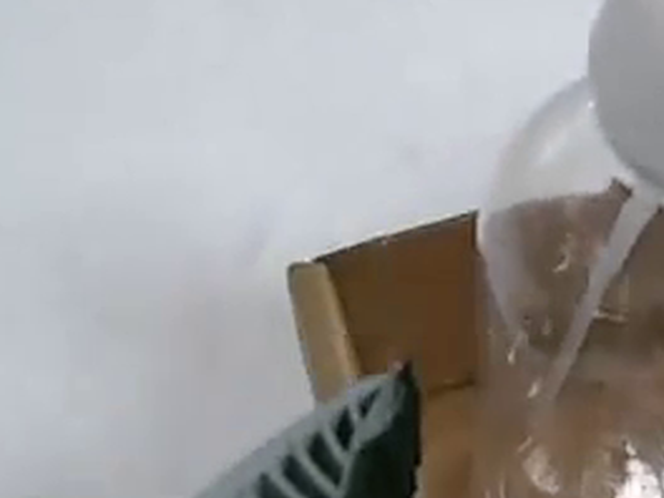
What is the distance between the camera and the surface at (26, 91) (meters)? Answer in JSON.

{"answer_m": 0.253}

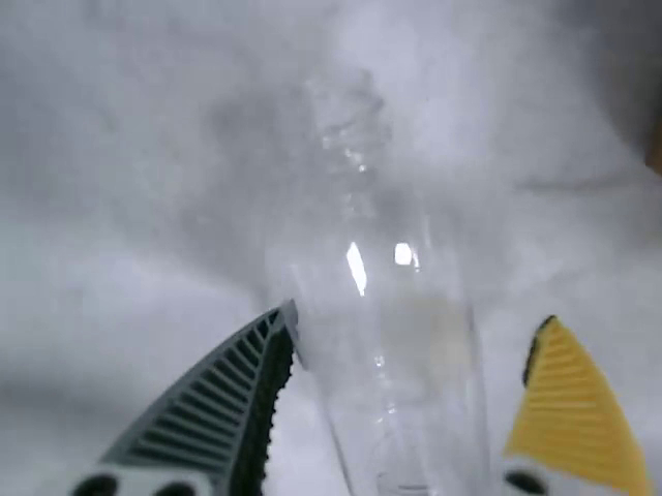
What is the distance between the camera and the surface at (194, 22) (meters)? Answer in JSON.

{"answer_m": 0.102}

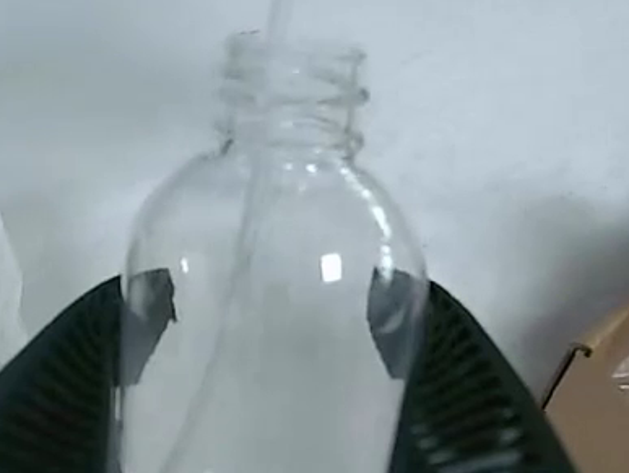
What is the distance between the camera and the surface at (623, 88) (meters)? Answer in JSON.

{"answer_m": 0.364}

